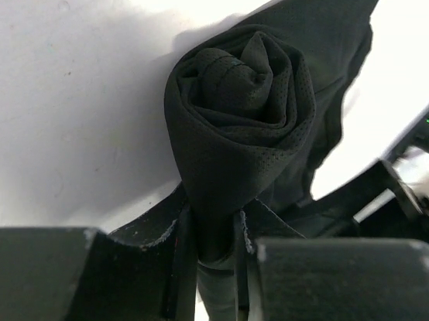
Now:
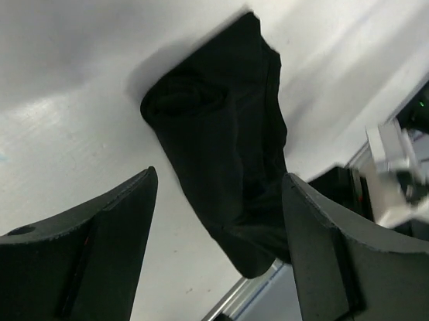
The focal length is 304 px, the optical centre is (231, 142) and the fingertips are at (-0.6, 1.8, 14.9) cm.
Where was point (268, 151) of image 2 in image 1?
[309, 165]
